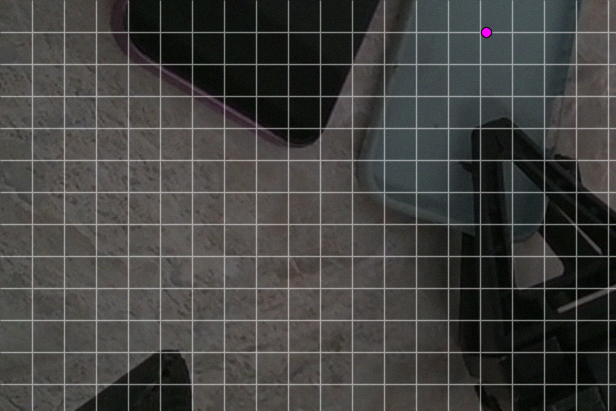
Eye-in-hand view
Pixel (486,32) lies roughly 19.2 cm from the fingertips.
